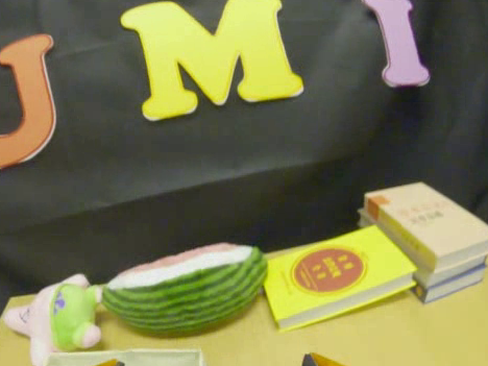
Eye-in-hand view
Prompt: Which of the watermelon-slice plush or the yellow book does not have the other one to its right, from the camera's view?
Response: The yellow book

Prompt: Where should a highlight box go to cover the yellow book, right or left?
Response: Right

